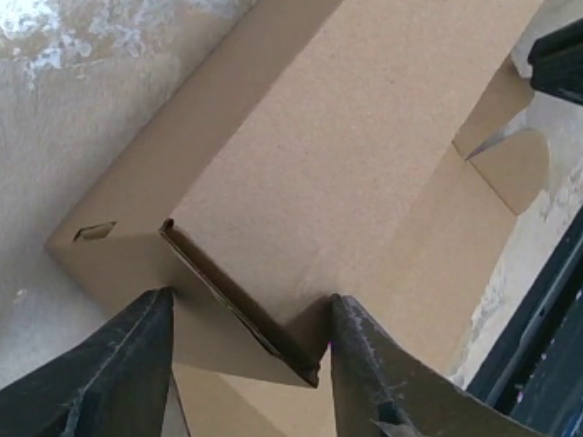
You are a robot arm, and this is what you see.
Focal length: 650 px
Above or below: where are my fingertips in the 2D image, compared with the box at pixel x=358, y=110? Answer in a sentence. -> In the 2D image, the fingertips are below the box at pixel x=358, y=110.
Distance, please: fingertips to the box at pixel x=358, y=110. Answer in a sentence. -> I'd put it at 2.1 inches.
